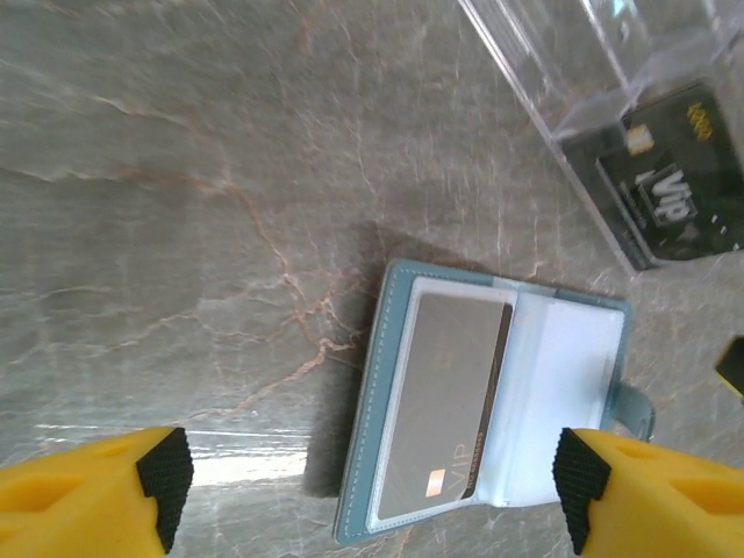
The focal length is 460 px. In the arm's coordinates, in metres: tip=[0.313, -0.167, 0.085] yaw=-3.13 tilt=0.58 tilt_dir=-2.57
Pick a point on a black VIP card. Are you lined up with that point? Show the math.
Black VIP card: pixel (679, 186)
Spot straight below the gripper: (270, 352)
Offset right in the image ≈ 0.166 m
Offset up in the image ≈ 0.055 m
Image right, in the arm's axes = (cos(yaw), sin(yaw)) = (cos(-3.13), sin(-3.13)) = (-1.000, -0.012)
Image up, in the arm's axes = (-sin(yaw), cos(yaw)) = (0.012, -1.000)
Move = offset right × image right + offset up × image up = 0.166 × (-1.000, -0.012) + 0.055 × (0.012, -1.000) = (-0.165, -0.057) m
New position = tip + move = (0.313, -0.167) + (-0.165, -0.057) = (0.148, -0.224) m
Distance to move = √((-0.165)² + (-0.057)²) = 0.175 m
Lined up (within 0.02 m)? 0.175 ≥ 0.02, so no
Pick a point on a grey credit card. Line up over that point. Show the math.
Grey credit card: pixel (448, 396)
Spot straight below the gripper: (270, 352)
Offset right in the image ≈ 0.066 m
Offset up in the image ≈ -0.026 m
Image right, in the arm's axes = (cos(yaw), sin(yaw)) = (cos(-3.13), sin(-3.13)) = (-1.000, -0.012)
Image up, in the arm's axes = (-sin(yaw), cos(yaw)) = (0.012, -1.000)
Move = offset right × image right + offset up × image up = 0.066 × (-1.000, -0.012) + (-0.026) × (0.012, -1.000) = (-0.066, 0.025) m
New position = tip + move = (0.313, -0.167) + (-0.066, 0.025) = (0.247, -0.142) m
Distance to move = √((-0.066)² + 0.025²) = 0.071 m
Lined up to begin with (within 0.02 m)? 0.071 ≥ 0.02, so no
